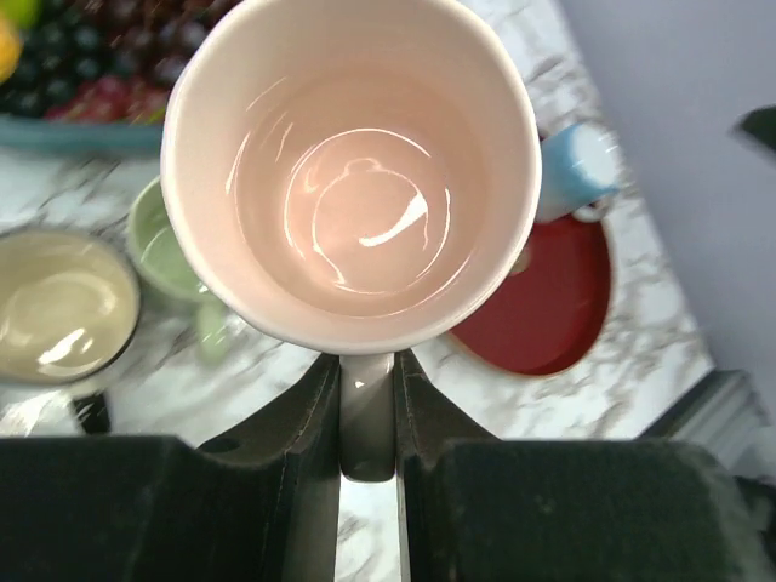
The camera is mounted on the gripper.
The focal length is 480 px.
### Given a maximum jaw aperture of 5.9 cm, is the red plate near (x=540, y=321) too wide to be grasped between the jaws? Yes or no?
yes

### How far should the red plate near (x=540, y=321) move left/right, up/down and forward/back, in the camera's frame, to reach where the green cup near (x=173, y=290) is? Measure in centimeters.
left by 29.8, up by 3.2 and back by 25.0

